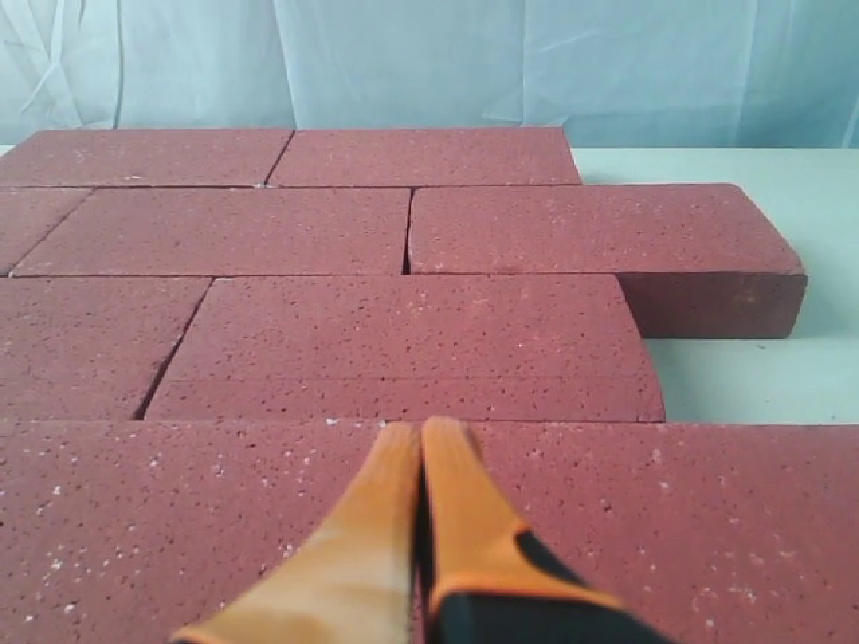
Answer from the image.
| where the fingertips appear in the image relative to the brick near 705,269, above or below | below |
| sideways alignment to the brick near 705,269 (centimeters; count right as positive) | 16.6 |
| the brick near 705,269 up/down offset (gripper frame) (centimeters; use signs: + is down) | 5.0 |
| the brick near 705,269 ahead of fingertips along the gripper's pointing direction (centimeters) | 26.7 |
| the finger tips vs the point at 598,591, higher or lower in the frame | higher |
